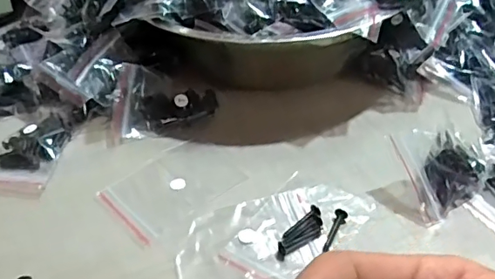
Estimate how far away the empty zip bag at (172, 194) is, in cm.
34.3
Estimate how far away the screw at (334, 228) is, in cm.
30.2
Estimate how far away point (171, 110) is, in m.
0.377
